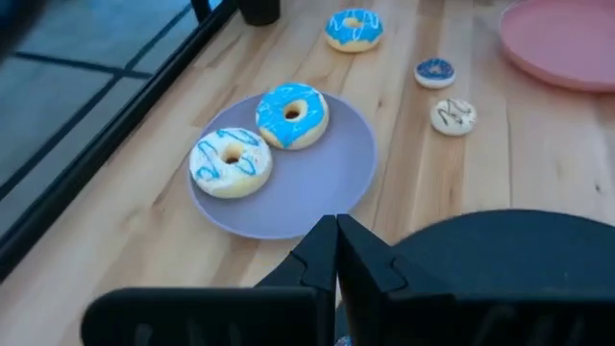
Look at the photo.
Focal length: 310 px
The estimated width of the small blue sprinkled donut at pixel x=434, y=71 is 5 cm.
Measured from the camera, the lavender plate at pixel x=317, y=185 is 32 cm away.
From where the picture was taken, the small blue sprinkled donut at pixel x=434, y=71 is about 40 cm away.
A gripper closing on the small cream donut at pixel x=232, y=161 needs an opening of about 8 cm.
